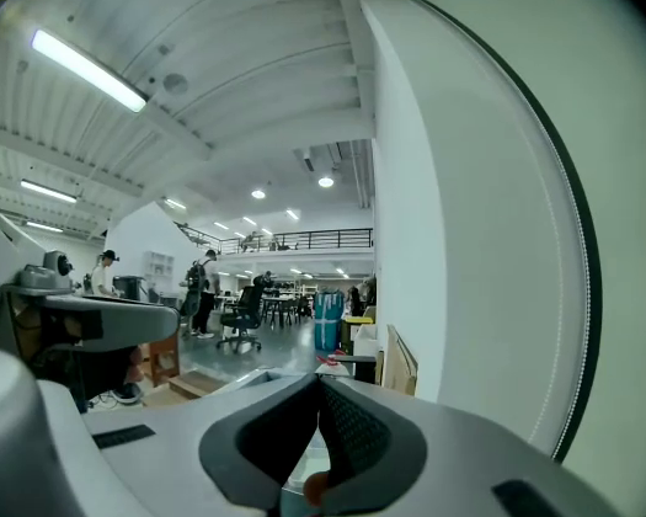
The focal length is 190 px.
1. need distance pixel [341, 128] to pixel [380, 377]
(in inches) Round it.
87 inches
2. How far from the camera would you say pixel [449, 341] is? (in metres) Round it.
0.16 metres
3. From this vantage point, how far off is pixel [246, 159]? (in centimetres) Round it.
200 centimetres
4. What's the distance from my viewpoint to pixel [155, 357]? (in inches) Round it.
63 inches
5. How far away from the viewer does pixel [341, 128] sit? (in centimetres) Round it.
169 centimetres
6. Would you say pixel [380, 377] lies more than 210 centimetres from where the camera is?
No
